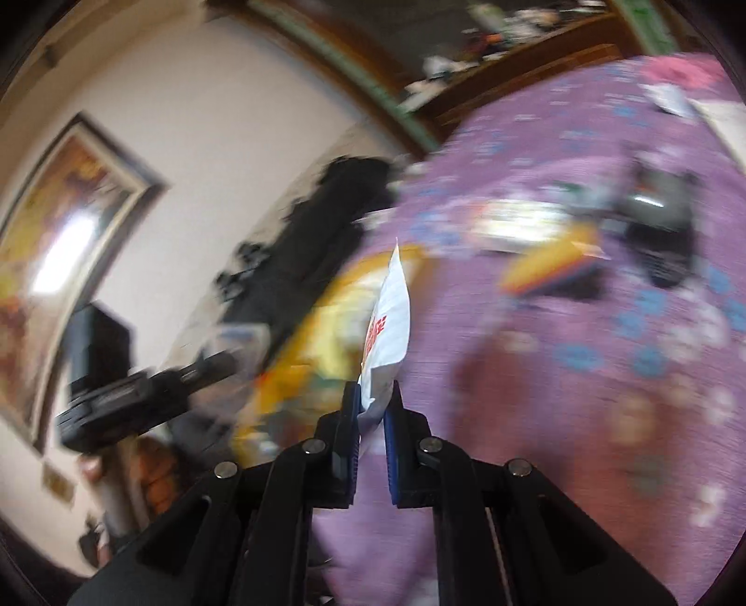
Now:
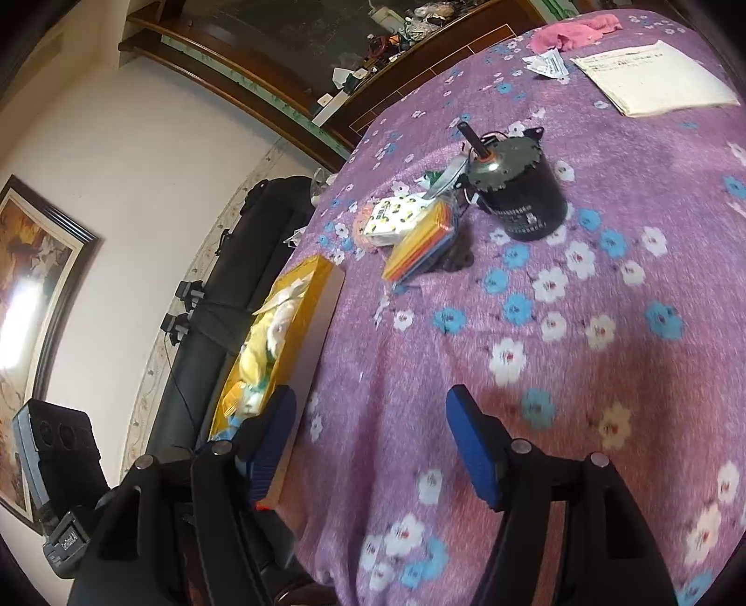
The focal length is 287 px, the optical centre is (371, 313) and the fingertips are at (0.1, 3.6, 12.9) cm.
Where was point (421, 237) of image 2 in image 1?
[561, 255]
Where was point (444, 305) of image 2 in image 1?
[571, 337]
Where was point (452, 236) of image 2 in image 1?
[597, 263]
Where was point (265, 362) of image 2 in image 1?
[341, 351]
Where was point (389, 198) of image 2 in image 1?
[503, 200]
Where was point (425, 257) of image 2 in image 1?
[561, 278]
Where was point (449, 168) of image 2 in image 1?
[588, 185]
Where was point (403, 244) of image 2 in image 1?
[537, 256]
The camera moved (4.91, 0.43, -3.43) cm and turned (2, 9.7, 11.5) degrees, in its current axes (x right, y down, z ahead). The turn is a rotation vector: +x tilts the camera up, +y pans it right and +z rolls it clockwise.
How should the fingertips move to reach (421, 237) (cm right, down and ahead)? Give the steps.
Same point in image 1: (561, 255)
Lens distortion: too large to triangulate
Estimated depth ~ 20.5 cm
Right of the camera ~ 3.7 cm
Down from the camera ~ -5.6 cm
Offset = (right, down, depth) - fingertips = (3.7, -5.6, 20.5) - (0.1, 3.6, 12.9) = (3.6, -9.2, 7.6) cm
Between the fingers? no
